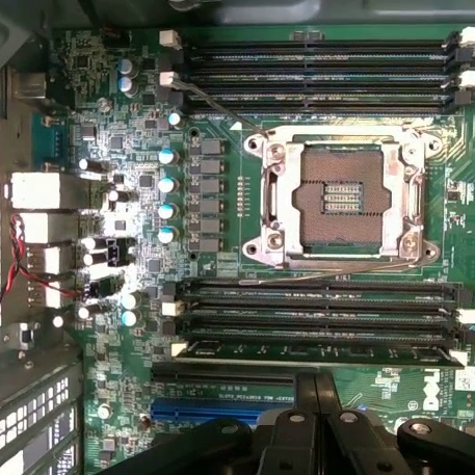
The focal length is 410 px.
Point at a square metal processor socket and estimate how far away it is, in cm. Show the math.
Position in the image: (343, 198)
Endpoints: (261, 196), (422, 198)
Span in pixels = √((422 − 261)² + (198 − 196)²) = 161 px
Real span ≈ 8.3 cm
Distance = focal length × real span ÷ span in pixels = 410 × 8.3 ÷ 161 = 21.1 cm
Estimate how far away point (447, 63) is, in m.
0.204
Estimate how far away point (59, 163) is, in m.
0.223
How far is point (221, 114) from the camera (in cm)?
21.9
